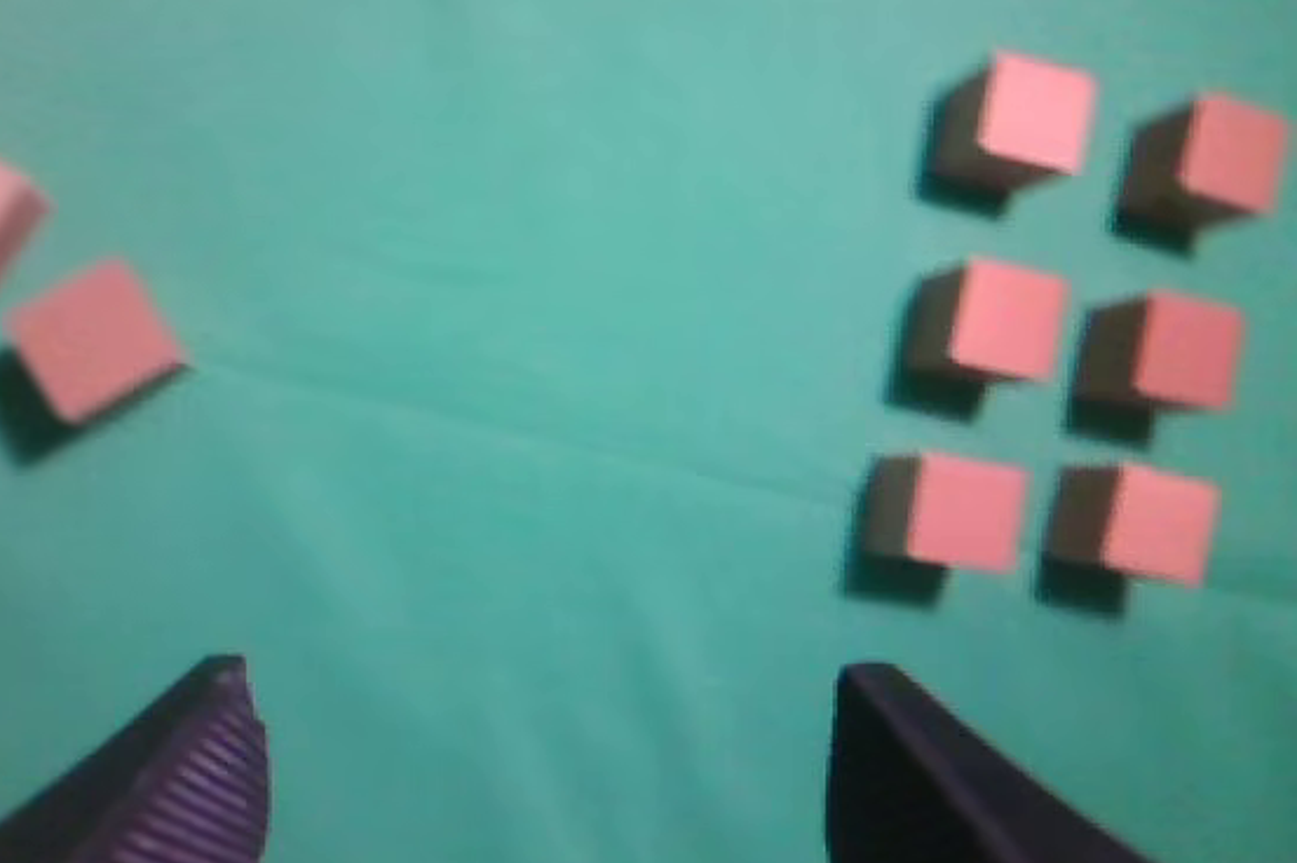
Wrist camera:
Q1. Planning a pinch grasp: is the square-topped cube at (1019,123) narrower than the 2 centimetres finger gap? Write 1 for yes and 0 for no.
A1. 0

